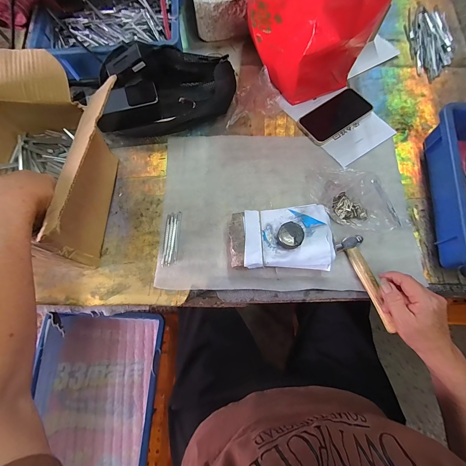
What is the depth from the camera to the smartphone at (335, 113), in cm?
51.1
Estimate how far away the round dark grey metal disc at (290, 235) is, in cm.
38.5
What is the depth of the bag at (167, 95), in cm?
49.6
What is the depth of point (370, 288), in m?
0.387
